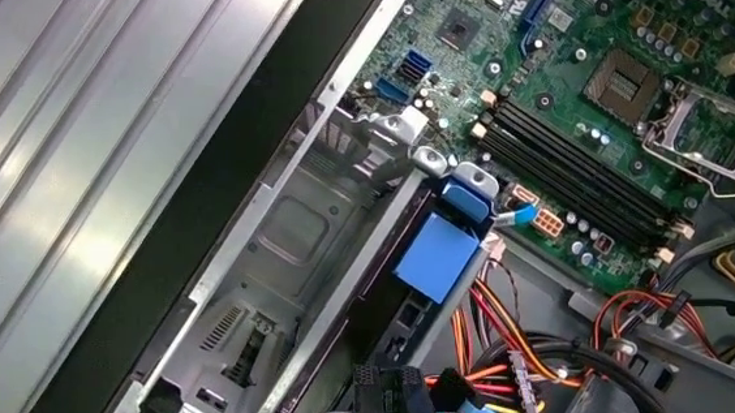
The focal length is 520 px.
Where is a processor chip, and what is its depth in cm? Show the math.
Location: (623, 86)
Endpoints: (597, 69), (649, 104)
Apparent span = sqrt((649 - 597)**2 + (104 - 69)**2) = 63 px
Actual span ~ 4.2 cm
Depth = focal length * actual span / apparent span = 520 * 4.2 / 63 = 34.7 cm
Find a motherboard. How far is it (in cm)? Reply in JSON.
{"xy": [593, 1], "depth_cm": 34.1}
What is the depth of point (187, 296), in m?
0.17
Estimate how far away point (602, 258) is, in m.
0.34
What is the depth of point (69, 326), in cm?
33.0
